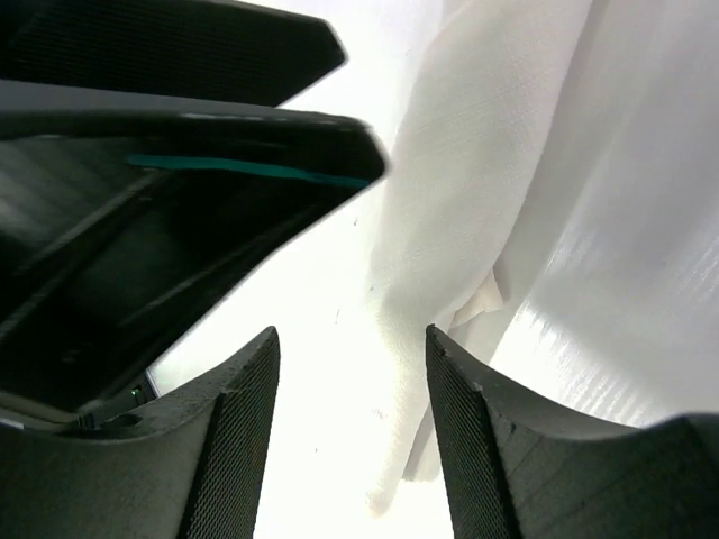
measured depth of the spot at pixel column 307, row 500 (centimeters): 30
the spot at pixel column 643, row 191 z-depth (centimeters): 13
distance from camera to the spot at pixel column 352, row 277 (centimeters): 23
